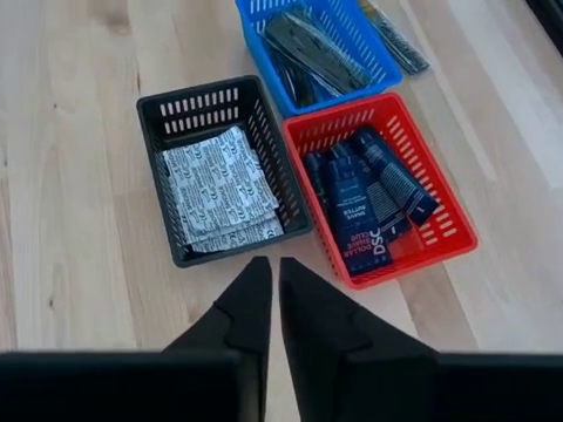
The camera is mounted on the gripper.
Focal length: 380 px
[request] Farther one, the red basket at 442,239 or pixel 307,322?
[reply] The red basket at 442,239.
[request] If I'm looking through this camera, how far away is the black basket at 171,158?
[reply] 13.6 inches.
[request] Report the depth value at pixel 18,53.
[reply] 14.9 inches.
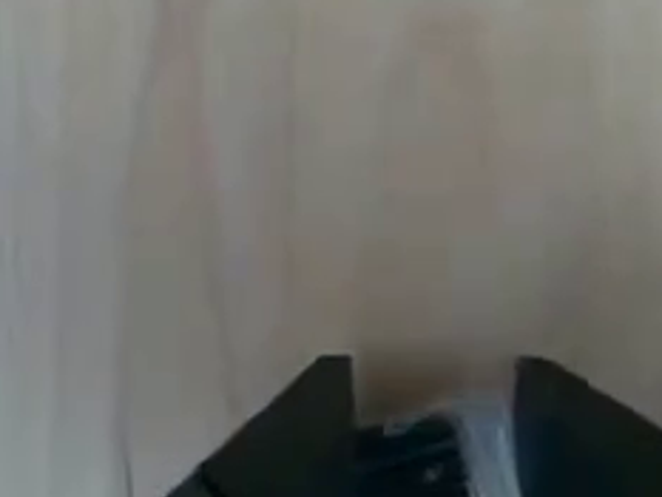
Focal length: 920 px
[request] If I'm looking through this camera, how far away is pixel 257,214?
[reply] 4.2 inches.
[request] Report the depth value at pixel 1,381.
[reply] 4.6 inches.
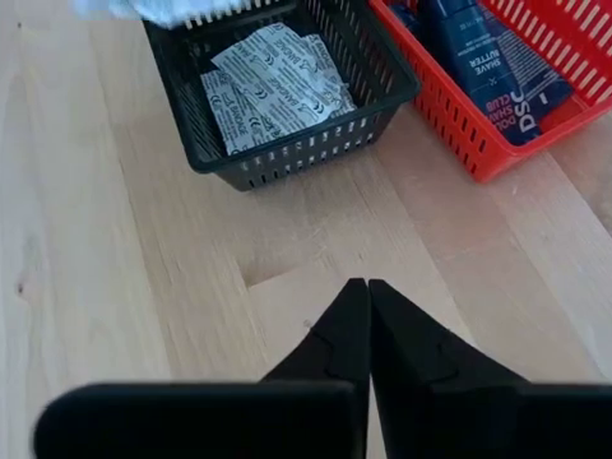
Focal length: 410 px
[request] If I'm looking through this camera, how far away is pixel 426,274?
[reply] 8.2 inches.
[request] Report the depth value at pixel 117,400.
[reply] 1.4 inches.
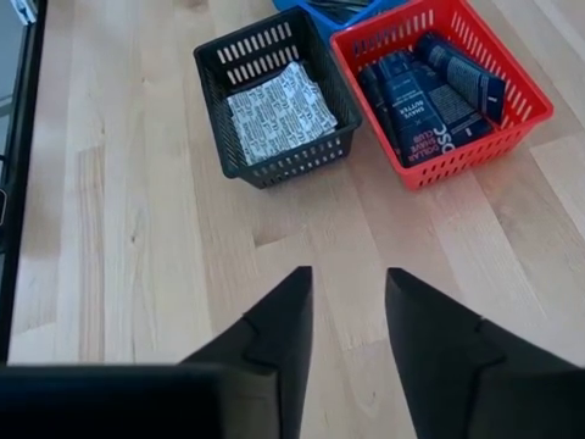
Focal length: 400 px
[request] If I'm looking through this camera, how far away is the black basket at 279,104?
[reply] 14.5 inches.
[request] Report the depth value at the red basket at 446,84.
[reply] 12.7 inches.
